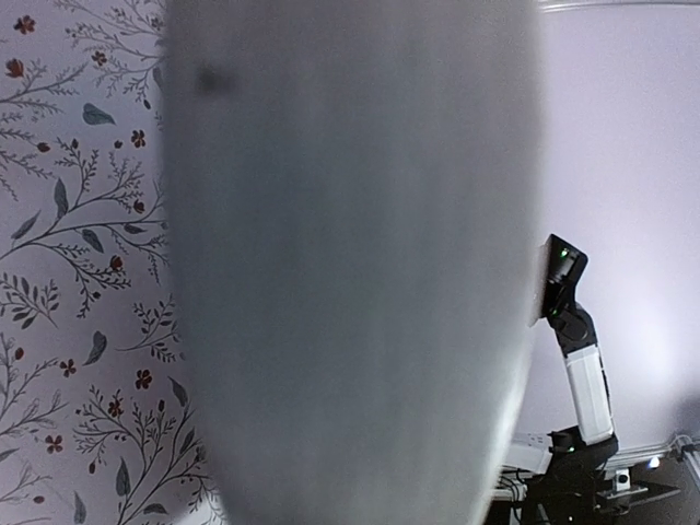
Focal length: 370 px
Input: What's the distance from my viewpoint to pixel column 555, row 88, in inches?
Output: around 23.9 inches
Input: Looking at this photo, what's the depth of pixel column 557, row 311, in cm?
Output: around 48.3 centimetres
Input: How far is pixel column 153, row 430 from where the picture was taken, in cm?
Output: around 25.4 centimetres
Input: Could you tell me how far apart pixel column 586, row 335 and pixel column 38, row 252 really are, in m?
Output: around 0.635 metres
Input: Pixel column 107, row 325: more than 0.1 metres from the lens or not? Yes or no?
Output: yes
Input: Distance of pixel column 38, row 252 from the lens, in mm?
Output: around 189 millimetres
